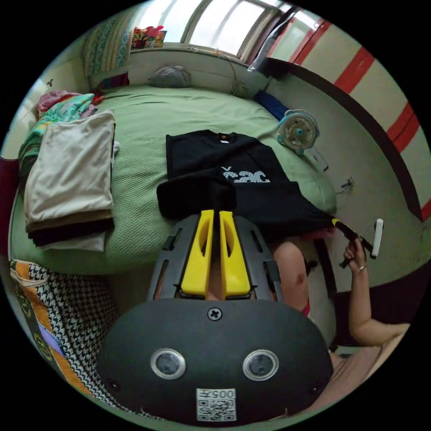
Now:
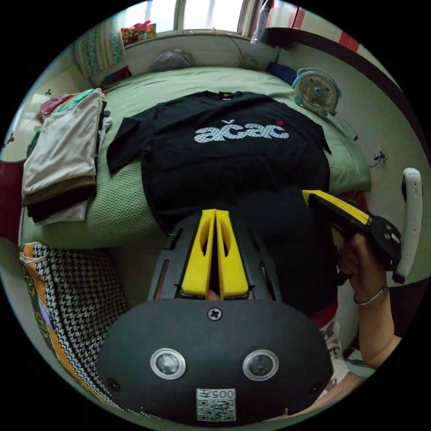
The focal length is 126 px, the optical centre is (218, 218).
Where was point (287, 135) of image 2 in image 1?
[269, 181]
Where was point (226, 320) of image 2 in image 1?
on the gripper
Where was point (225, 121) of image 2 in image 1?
[224, 168]
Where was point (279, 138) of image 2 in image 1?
[263, 183]
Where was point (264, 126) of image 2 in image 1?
[253, 174]
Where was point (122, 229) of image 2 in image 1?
[143, 259]
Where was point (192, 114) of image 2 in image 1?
[199, 158]
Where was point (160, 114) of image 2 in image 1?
[168, 150]
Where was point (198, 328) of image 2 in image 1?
on the gripper
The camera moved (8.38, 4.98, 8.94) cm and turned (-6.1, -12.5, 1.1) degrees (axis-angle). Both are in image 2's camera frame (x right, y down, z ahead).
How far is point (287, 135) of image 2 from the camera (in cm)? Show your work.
Match in image 1: (269, 181)
Lens distortion: too large to triangulate
Depth by eye ≈ 28.1 cm
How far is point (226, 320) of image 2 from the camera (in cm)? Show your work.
Match in image 1: it moves with the camera, so can't triangulate
Depth by eye ≈ 4.4 cm
